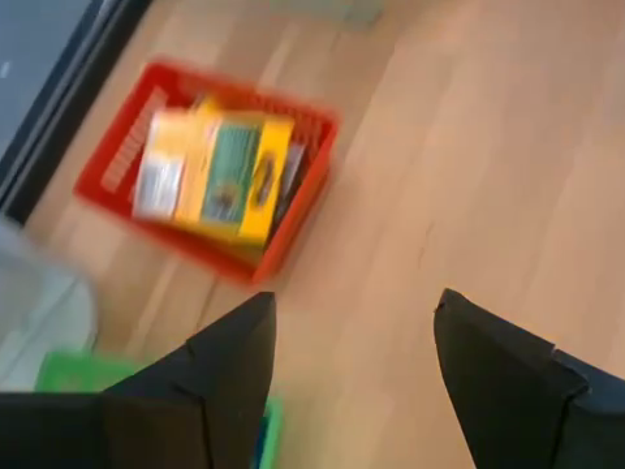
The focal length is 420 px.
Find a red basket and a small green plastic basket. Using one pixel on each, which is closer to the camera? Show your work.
Red basket: pixel (171, 86), depth ≈ 30.1 cm
Small green plastic basket: pixel (74, 371), depth ≈ 25.3 cm
Comparison: 25.3 < 30.1
Closer: small green plastic basket
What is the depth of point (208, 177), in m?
0.262
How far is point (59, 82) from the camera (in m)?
0.375
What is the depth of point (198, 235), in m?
0.271
